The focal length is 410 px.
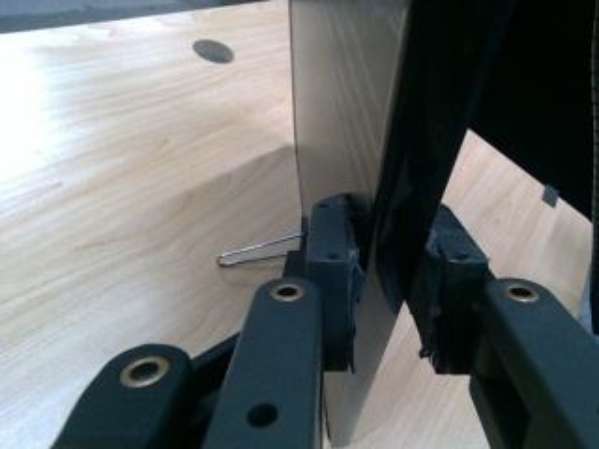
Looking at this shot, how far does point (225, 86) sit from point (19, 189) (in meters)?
0.23

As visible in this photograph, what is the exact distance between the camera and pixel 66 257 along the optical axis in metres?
0.29

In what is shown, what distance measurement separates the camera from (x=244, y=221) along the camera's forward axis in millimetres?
354

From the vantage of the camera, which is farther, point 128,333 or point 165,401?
point 128,333

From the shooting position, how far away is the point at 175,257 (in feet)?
1.03

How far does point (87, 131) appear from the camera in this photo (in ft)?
1.20

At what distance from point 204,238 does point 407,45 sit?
29.0cm

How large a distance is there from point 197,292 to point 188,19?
1.284 ft

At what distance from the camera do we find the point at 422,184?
0.08 meters

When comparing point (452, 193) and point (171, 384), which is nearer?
point (171, 384)

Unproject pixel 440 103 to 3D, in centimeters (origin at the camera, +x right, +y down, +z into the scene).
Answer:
(2.3, -2.0, 6.5)

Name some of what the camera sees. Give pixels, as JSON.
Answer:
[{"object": "metal wire clip", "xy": [253, 253]}, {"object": "board", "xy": [347, 113]}]

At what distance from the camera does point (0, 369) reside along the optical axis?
0.24 meters

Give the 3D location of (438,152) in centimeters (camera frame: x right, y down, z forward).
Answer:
(2.5, -1.3, 7.1)

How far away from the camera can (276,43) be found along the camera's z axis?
564 mm

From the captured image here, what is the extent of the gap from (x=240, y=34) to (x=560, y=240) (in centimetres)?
49.4

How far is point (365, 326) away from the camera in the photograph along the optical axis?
0.11m
